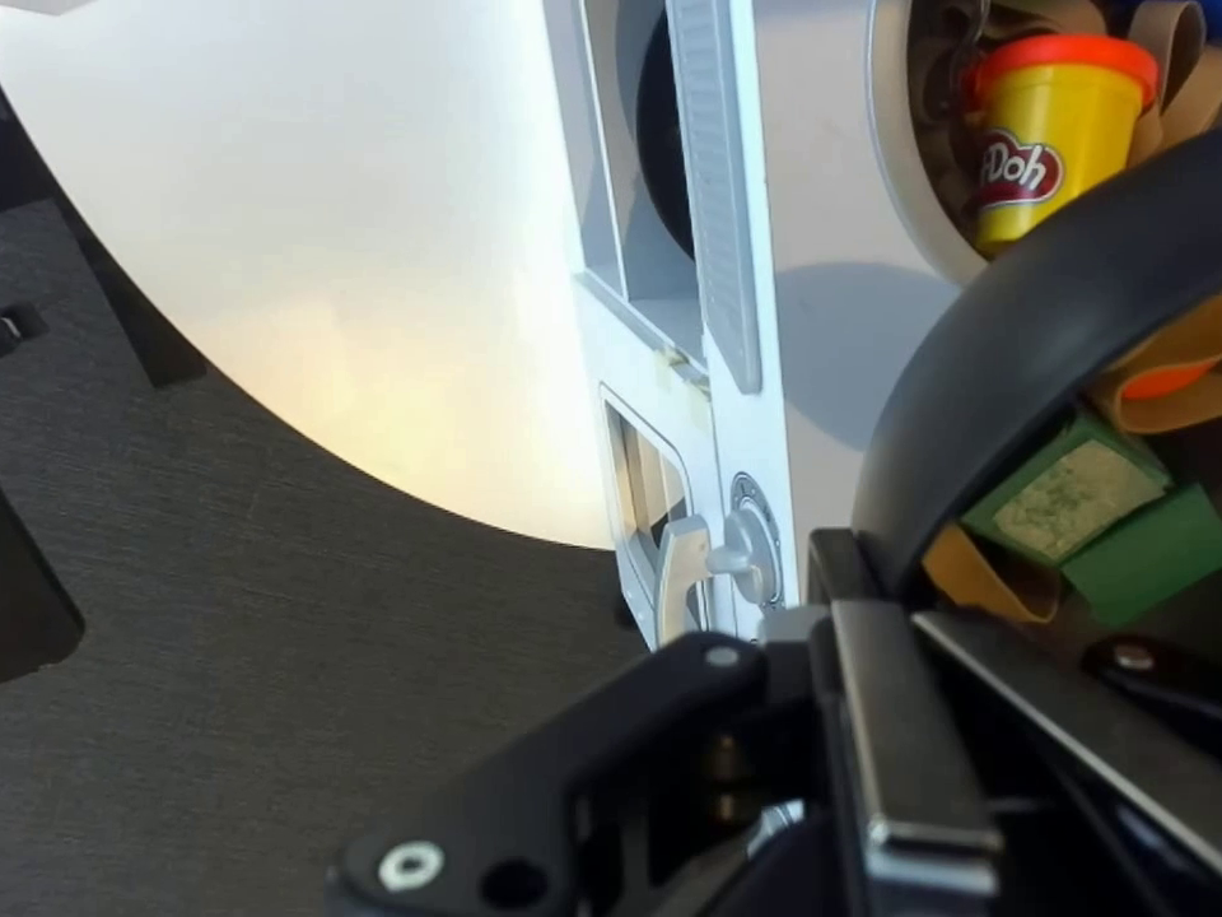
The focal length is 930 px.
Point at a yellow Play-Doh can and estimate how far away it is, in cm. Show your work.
Position in the image: (1060, 139)
Edge pixels: (981, 144), (1134, 135)
Span in pixels = sqrt((1134 - 981)**2 + (144 - 135)**2) = 153 px
Physical span ~ 4.2 cm
Depth = focal length * physical span / span in pixels = 930 * 4.2 / 153 = 25.5 cm
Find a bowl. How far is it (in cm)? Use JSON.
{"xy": [1052, 298], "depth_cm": 12.7}
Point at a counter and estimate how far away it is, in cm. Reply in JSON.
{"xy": [838, 192], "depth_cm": 25.1}
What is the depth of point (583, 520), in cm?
76.1
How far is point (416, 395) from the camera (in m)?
0.684
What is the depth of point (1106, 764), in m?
0.091
